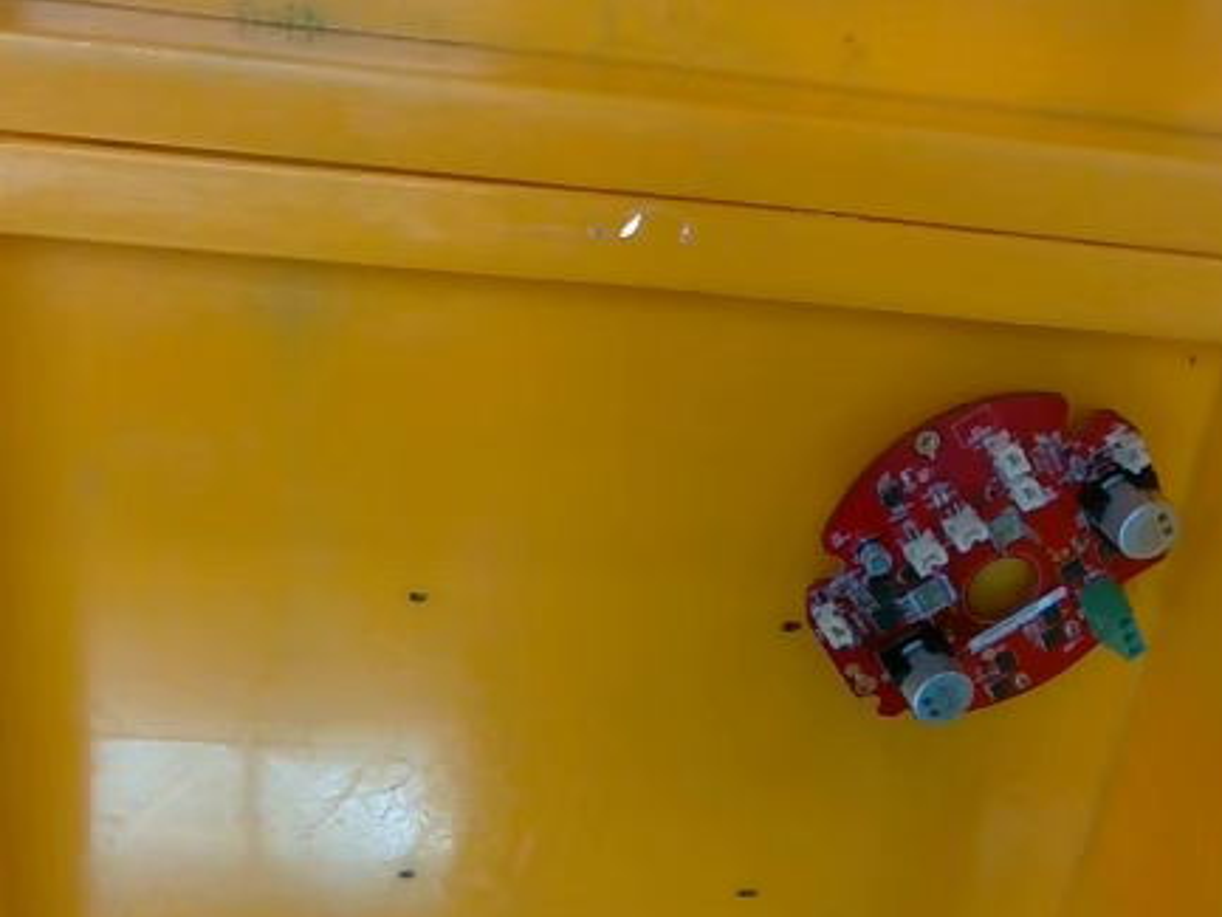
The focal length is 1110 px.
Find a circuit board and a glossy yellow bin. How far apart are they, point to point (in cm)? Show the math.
Circuit board: pixel (918, 545), depth ≈ 26.4 cm
Glossy yellow bin: pixel (458, 207), depth ≈ 18.0 cm
Difference across the image ≈ 11.3 cm
Depth difference = 26.4 - 18.0 = 8.4 cm
Straight-line distance = √(difference across the image² + depth difference²) = √(11.3² + 8.4²) = 14.1 cm
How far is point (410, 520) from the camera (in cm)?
26.7
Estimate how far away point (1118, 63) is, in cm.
24.4
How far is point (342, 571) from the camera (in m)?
0.270
